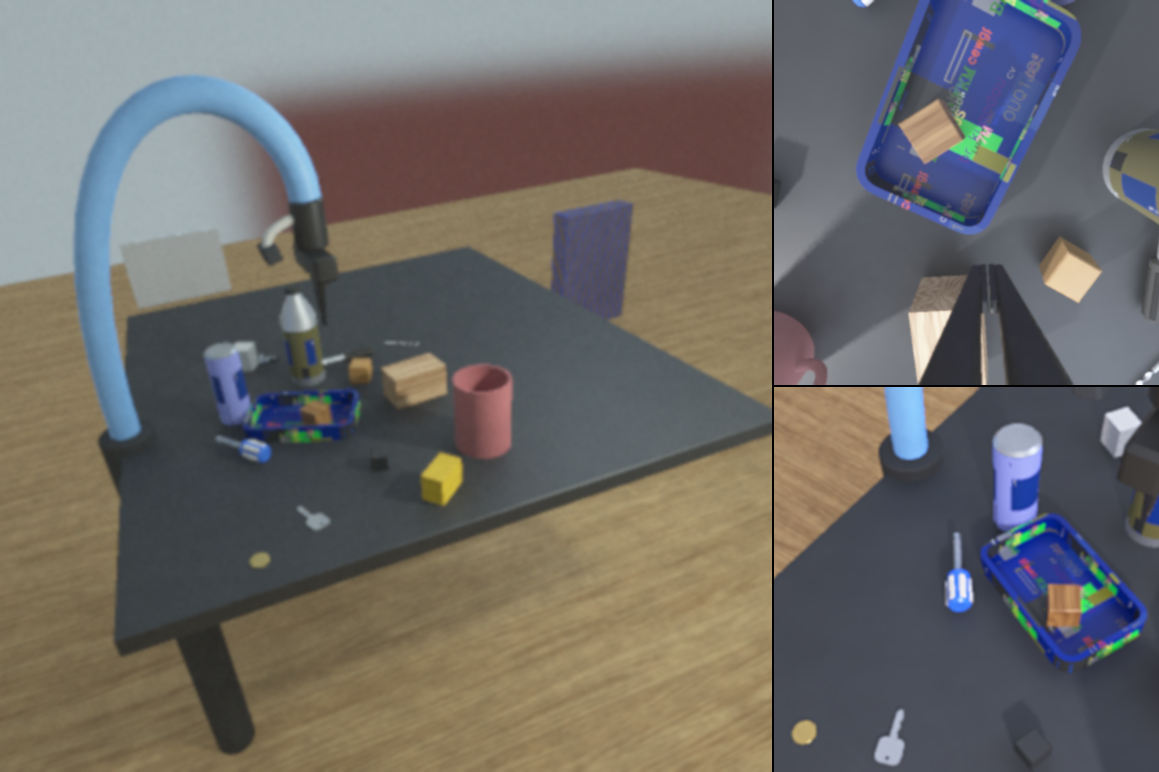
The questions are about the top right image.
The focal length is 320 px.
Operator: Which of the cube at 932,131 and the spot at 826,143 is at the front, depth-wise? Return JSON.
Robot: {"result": "cube at 932,131"}
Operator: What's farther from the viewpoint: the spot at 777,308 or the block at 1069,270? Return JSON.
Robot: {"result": "spot at 777,308"}
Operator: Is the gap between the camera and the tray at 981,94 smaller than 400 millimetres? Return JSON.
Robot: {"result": true}
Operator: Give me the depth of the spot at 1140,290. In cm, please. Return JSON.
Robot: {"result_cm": 29.6}
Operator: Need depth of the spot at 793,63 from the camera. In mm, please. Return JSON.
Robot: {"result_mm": 267}
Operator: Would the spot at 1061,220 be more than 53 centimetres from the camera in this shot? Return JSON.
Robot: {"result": false}
